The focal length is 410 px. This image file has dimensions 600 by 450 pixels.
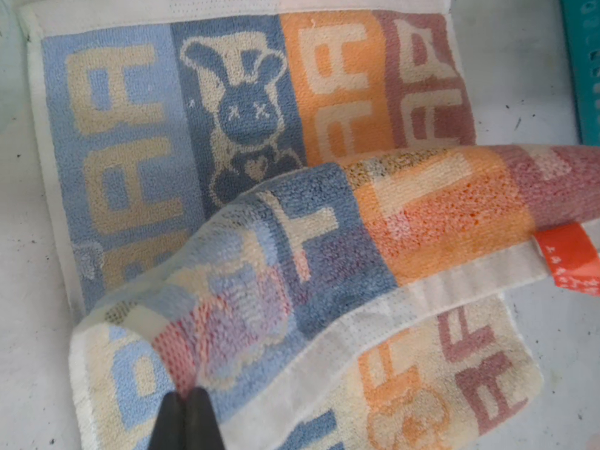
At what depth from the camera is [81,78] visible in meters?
0.15

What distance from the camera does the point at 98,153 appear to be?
0.528 feet

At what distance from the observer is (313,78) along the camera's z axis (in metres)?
0.23

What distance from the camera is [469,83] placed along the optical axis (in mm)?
300

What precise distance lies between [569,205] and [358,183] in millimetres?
82

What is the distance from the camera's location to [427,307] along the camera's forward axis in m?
0.19

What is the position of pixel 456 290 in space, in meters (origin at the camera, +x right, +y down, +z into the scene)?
(0.059, 0.024, 0.193)

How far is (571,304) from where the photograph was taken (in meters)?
0.36

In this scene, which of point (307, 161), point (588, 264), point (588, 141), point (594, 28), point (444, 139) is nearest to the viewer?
point (588, 264)

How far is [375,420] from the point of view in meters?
0.24

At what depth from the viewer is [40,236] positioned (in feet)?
0.49

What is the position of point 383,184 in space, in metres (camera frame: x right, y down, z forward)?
(0.032, -0.017, 0.186)

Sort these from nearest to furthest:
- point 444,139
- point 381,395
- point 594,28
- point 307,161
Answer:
point 307,161 → point 381,395 → point 444,139 → point 594,28

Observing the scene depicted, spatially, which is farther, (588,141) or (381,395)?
(588,141)

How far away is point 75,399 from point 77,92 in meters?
0.12

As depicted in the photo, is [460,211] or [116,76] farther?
[460,211]

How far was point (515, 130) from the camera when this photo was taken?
32.7cm

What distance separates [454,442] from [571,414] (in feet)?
0.44

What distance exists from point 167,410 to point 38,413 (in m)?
0.11

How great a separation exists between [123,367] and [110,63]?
12.3 centimetres

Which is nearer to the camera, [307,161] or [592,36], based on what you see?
[307,161]

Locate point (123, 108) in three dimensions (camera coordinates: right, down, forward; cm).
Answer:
(-7.8, -4.9, 16.7)

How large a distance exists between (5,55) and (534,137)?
341 mm
